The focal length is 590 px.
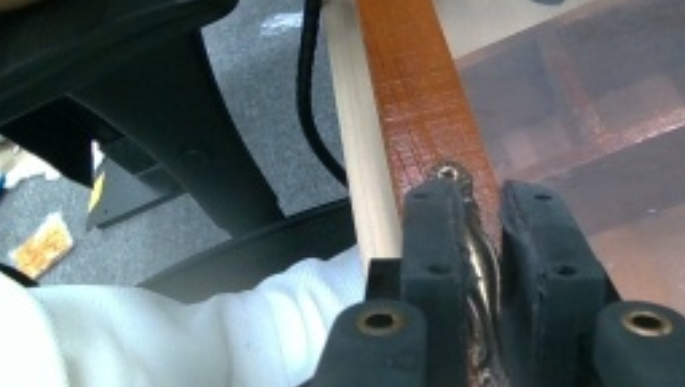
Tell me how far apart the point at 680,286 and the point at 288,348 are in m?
0.255

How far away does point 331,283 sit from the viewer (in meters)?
0.361

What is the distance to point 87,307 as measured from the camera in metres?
0.357

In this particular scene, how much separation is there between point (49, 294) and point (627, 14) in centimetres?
34.4

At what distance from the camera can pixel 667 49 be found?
169 millimetres

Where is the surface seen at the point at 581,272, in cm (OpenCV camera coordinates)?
(3.1, 1.0, 7.2)

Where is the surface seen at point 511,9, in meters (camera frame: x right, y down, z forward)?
(0.057, -0.062, 0.189)

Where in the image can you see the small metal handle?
(484, 315)

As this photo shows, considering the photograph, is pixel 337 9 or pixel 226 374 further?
pixel 337 9

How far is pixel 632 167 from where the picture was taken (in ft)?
0.506

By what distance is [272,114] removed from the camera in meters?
1.535

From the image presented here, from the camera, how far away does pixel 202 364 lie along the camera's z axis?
0.339 m

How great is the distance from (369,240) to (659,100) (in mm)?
147

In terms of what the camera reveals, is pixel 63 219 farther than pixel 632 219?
Yes

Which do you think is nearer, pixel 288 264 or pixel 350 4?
pixel 350 4

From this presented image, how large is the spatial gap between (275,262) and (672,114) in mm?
369

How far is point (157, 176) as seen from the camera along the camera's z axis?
1571 millimetres

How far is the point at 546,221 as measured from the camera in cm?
8.4
